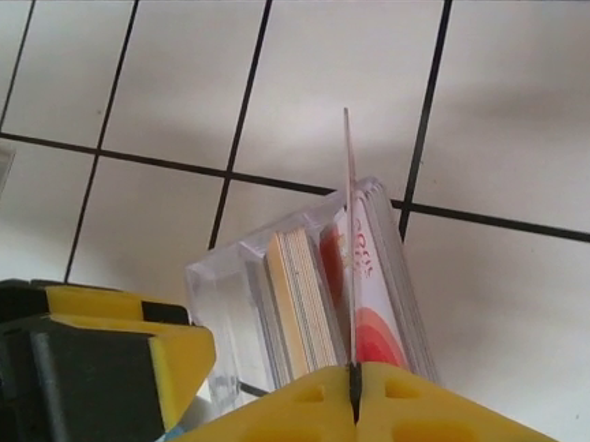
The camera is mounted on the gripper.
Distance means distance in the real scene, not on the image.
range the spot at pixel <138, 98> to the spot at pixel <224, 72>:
62 millimeters
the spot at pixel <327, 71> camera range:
266 millimeters
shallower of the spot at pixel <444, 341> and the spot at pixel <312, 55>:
the spot at pixel <444, 341>
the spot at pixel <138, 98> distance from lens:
327 millimeters
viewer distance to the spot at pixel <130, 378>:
191 millimeters
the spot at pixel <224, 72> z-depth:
298 millimeters
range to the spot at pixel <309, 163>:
265 millimeters
